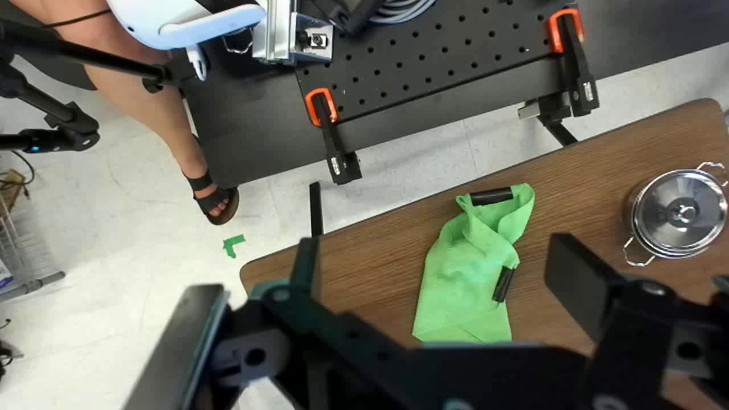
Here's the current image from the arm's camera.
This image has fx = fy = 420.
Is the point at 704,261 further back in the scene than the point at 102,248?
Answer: nope
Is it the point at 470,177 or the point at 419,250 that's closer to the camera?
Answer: the point at 419,250
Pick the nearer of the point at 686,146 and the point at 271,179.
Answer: the point at 686,146
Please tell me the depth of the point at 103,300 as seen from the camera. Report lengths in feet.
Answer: ~4.8 ft
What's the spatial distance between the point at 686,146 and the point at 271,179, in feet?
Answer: ~3.6 ft
